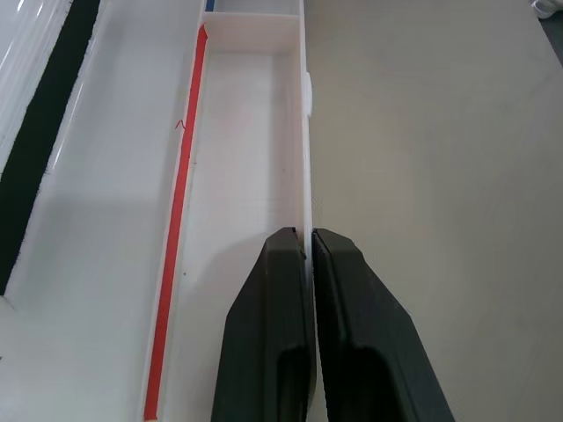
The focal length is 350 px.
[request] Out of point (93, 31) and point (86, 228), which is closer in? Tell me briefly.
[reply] Pretty sure it's point (86, 228).
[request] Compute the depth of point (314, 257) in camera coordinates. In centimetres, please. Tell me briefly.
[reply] Depth: 10 centimeters.
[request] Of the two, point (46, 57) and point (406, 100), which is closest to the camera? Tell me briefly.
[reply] Should be point (46, 57).
